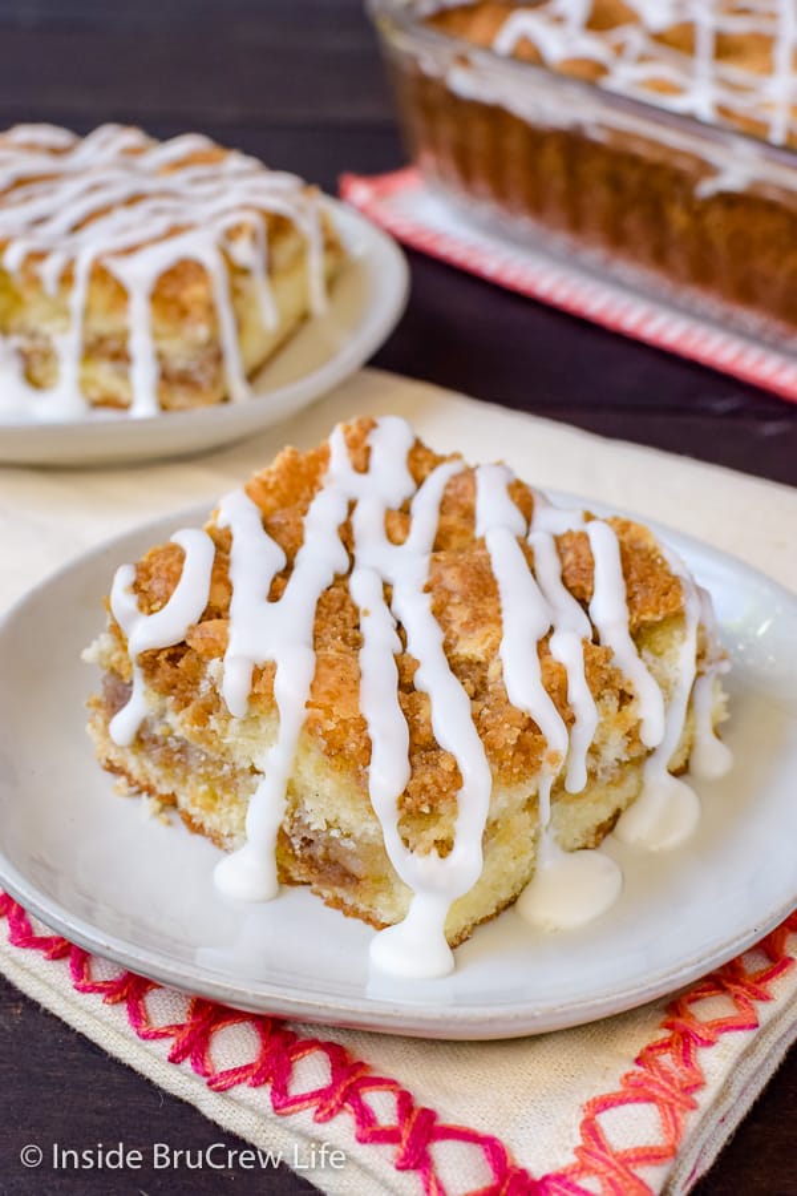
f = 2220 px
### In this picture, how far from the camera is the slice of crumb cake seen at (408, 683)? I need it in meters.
~0.330 meters

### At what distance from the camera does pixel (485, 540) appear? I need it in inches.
~13.9 inches

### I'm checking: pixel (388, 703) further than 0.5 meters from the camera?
No

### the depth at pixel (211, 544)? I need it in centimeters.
~34.9 centimeters

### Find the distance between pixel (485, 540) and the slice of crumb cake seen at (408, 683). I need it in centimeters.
~3.5 centimeters

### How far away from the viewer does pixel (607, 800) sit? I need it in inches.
~13.3 inches

